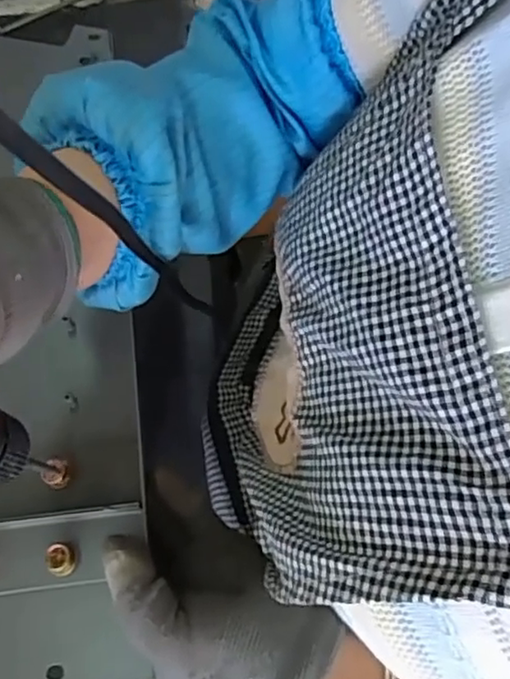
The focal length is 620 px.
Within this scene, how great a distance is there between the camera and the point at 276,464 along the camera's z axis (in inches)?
12.31

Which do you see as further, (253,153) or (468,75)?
(253,153)

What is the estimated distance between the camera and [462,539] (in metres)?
0.202

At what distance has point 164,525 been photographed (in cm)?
36.9

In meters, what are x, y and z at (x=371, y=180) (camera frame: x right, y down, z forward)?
(0.044, -0.061, 0.237)

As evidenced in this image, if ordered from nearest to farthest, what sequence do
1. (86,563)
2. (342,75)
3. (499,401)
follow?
(499,401)
(342,75)
(86,563)

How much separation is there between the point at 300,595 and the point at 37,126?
0.226 m

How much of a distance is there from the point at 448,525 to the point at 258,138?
7.85 inches

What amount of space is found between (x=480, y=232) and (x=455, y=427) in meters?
0.064

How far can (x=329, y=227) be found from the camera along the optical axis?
25.7 centimetres

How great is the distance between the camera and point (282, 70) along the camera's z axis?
0.305 metres

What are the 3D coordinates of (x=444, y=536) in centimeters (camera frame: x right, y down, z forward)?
(6.0, 6.2, 20.6)

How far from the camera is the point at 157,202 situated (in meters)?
0.248

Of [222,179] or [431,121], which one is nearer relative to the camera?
[431,121]

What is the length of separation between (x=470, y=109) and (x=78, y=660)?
12.43 inches

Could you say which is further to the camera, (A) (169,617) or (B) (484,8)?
(A) (169,617)

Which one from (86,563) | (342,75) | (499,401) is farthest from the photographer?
(86,563)

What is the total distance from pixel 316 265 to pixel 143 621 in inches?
7.32

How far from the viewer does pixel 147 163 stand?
0.241 m

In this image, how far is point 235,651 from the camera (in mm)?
295

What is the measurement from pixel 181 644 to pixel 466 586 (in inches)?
6.10

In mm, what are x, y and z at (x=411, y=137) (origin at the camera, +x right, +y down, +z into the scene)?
(55, -71, 219)

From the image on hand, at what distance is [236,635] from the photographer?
0.980 ft
